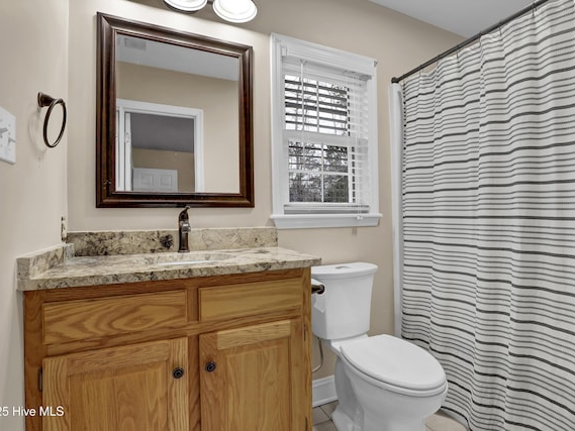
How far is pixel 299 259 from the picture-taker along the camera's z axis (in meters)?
1.23

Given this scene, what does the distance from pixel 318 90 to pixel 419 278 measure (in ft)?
4.50

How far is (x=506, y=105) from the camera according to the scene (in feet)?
4.82

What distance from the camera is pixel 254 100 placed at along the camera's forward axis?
1.73 m

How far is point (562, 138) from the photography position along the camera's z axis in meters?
1.25

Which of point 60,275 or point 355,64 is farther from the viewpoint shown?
point 355,64

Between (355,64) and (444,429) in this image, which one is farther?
(355,64)

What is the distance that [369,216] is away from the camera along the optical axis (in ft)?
6.65

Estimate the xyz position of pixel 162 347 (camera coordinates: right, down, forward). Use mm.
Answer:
(-413, 437, 1036)

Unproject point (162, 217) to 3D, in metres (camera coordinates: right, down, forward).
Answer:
(-0.61, 0.01, 1.54)

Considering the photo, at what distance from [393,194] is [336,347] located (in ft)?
3.65

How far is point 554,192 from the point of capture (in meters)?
1.28

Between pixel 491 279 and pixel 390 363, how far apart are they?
0.67m

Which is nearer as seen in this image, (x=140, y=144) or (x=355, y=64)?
(x=140, y=144)

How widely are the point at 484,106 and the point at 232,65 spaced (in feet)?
4.32

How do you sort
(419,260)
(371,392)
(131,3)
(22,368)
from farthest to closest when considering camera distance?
(419,260)
(131,3)
(371,392)
(22,368)

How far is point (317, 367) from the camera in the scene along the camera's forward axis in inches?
72.1

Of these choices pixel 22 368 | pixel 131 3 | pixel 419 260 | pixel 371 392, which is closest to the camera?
pixel 22 368

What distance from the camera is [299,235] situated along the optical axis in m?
1.83

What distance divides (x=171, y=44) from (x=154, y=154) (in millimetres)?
559

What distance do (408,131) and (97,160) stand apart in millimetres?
1829

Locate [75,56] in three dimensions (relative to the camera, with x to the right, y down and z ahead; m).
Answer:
(-0.94, -0.71, 1.40)

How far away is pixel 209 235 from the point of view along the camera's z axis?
159 cm
